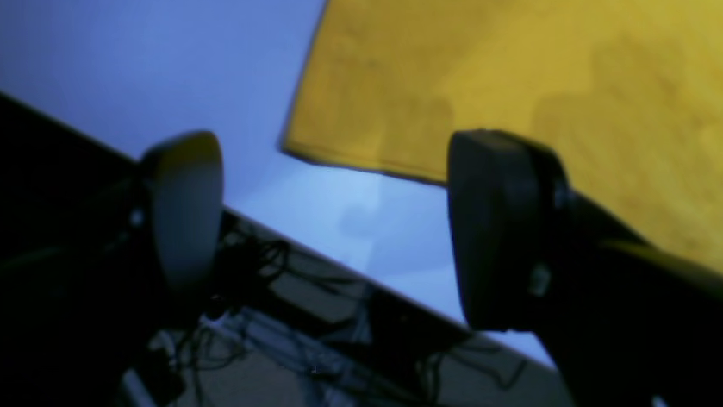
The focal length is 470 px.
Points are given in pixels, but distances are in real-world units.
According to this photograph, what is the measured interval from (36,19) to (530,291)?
0.190 meters

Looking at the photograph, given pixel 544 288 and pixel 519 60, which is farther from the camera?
pixel 519 60

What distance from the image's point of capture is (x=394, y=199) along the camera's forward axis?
0.201 metres

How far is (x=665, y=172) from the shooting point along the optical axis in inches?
9.75

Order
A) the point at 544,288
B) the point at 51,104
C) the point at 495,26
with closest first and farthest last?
the point at 544,288, the point at 51,104, the point at 495,26

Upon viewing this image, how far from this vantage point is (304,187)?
190 millimetres

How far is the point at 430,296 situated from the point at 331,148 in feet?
0.246

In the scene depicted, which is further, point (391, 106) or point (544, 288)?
point (391, 106)

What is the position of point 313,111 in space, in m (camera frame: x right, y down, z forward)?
(-0.020, -0.038, 0.192)

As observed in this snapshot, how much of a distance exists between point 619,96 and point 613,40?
1.21 inches

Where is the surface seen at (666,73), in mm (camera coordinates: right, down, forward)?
(166, -71, 256)

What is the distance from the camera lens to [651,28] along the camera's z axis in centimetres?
25.6

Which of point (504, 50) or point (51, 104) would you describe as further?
point (504, 50)

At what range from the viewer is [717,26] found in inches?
10.66

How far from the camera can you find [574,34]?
24.1cm

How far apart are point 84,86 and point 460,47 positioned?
0.162m

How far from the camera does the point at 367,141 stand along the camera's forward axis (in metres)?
0.199

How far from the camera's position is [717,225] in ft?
0.831

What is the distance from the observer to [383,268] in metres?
0.197

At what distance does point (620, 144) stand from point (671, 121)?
38mm

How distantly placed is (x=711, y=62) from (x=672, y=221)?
0.100 m

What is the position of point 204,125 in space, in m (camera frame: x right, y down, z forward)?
(-0.062, -0.031, 0.179)

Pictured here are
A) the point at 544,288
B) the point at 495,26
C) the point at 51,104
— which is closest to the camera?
the point at 544,288
